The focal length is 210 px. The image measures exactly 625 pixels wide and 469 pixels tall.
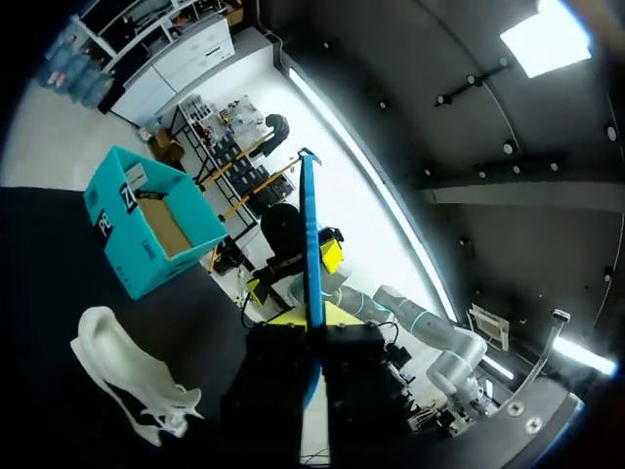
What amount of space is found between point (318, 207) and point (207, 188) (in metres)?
1.828

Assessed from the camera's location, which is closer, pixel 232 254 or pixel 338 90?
pixel 232 254

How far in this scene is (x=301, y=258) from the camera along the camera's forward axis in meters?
0.285

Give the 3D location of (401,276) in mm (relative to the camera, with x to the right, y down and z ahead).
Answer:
(1577, 860, 3534)

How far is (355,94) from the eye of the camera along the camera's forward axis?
286.6 centimetres

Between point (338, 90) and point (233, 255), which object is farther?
point (338, 90)

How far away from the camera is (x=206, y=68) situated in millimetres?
1995

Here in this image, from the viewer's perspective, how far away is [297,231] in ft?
0.992

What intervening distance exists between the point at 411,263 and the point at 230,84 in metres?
4.642

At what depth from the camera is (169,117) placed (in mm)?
2176

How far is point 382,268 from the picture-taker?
3456 millimetres

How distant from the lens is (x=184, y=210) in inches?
25.08

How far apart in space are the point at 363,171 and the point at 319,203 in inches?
37.20

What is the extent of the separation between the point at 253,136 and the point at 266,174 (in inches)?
29.94

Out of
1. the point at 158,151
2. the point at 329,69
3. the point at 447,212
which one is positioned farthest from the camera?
the point at 447,212

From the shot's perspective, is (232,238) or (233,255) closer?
(233,255)

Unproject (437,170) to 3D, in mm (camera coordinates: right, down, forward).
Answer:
(1961, -967, 2856)

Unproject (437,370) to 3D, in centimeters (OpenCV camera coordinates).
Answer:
(32.1, 37.4, 37.8)

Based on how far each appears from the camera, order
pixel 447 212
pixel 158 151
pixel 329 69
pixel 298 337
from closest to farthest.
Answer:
pixel 298 337
pixel 158 151
pixel 329 69
pixel 447 212

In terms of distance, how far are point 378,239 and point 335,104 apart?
7.836ft

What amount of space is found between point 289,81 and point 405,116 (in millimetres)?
2140

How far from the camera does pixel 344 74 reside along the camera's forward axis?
2.773 metres

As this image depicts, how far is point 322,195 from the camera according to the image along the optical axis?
3214mm
